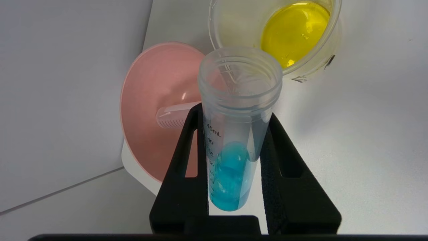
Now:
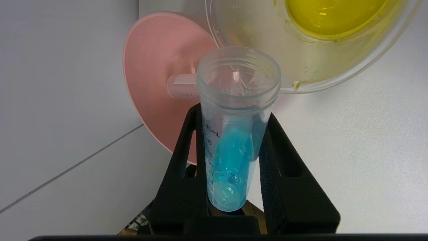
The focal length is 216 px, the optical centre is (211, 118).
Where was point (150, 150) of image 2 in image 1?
[123, 202]
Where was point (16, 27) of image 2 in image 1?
[38, 46]
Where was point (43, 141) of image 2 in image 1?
[16, 162]
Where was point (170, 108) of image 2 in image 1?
[157, 138]
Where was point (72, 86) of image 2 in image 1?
[65, 110]
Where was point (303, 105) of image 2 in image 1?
hidden
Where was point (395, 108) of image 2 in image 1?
[354, 131]
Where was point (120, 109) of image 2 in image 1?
[103, 146]
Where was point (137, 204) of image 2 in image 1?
out of view
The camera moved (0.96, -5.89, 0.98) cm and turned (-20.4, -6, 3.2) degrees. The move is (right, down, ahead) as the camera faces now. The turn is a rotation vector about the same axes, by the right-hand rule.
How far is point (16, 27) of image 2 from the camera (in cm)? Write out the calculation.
In image 1: (38, 46)
Lens distortion: small
With the camera's turn undone = (38, 46) rotated by (20.4, 6, -3.2) degrees = (38, -33)
Disparity in y = -33 - 27 = -60 px
Pixels from centre = -33 - 118 = -151 px
Depth = (focal length * move down - pixels from centre * move ahead) / disparity = (216 * (-5.89) - (-151) * 0.98) / (-60) = (-1272.24 - (-147.98)) / (-60) = -1124.26 / (-60) = 18.7 cm
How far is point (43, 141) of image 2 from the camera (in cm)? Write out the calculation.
In image 1: (16, 162)
Lens distortion: small
With the camera's turn undone = (16, 162) rotated by (20.4, 6, -3.2) degrees = (57, 93)
Disparity in y = 93 - 141 = -48 px
Pixels from centre = 93 - 118 = -25 px
Depth = (focal length * move down - pixels from centre * move ahead) / disparity = (216 * (-5.89) - (-25) * 0.98) / (-48) = (-1272.24 - (-24.5)) / (-48) = -1247.74 / (-48) = 26.0 cm
